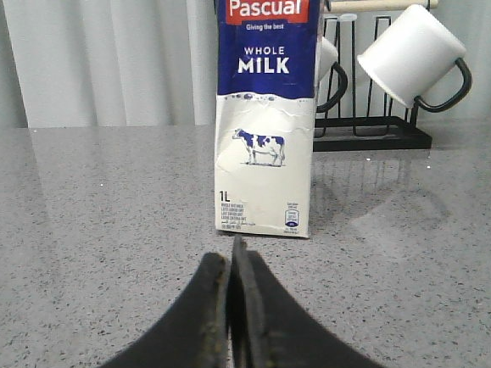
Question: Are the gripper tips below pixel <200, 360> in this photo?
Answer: No.

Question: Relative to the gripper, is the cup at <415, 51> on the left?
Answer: No.

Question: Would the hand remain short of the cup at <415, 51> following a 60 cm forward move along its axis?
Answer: No.

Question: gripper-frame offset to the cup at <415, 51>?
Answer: 21.2 cm to the right / 4.9 cm up / 38.7 cm forward.

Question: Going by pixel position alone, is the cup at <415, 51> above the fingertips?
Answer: Yes.

